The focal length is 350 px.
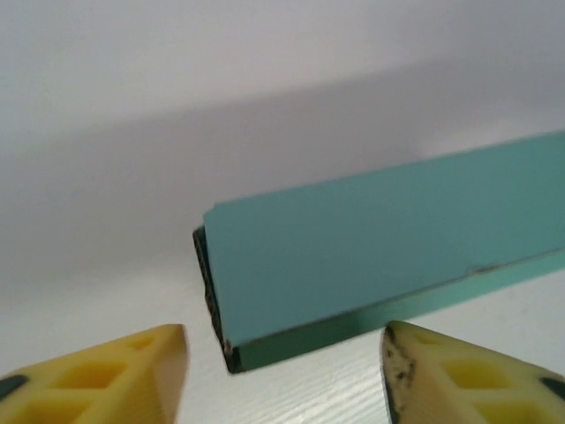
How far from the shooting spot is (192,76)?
0.661ft

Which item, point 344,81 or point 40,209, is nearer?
point 40,209

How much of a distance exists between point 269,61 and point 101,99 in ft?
0.328

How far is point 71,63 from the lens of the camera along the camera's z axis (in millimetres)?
189

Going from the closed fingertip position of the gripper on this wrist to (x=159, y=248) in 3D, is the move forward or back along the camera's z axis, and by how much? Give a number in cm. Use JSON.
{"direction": "forward", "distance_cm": 9.4}

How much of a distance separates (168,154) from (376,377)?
0.176 m

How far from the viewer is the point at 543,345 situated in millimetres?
225

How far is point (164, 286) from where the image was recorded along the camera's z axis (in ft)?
0.608

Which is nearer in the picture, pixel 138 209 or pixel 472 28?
pixel 138 209

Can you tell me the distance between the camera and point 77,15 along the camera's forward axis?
19.3 cm

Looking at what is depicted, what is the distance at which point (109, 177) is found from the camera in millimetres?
186

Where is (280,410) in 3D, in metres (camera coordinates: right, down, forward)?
(0.001, 0.109, 0.189)

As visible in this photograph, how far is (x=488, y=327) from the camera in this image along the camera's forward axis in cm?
21.9

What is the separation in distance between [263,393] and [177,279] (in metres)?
0.078

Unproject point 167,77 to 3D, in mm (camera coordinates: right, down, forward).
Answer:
(-65, -78, 199)

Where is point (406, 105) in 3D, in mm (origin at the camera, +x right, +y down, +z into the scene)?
(84, -70, 228)

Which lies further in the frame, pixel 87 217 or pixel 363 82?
pixel 363 82

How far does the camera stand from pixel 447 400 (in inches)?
2.27

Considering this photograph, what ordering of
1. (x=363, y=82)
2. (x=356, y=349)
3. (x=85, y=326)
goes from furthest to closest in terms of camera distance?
(x=363, y=82) → (x=356, y=349) → (x=85, y=326)

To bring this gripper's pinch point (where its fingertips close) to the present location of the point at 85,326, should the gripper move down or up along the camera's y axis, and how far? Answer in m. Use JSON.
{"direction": "down", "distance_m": 0.024}

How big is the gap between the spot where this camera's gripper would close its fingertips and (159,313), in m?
0.113

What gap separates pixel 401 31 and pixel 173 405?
251 mm

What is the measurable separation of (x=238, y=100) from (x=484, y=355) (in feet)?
0.585

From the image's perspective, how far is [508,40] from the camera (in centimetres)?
25.1

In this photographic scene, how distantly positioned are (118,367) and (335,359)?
0.153 meters

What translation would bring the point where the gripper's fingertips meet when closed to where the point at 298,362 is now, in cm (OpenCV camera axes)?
(0.9, 5.0, 10.1)

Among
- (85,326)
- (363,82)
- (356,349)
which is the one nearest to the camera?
(85,326)
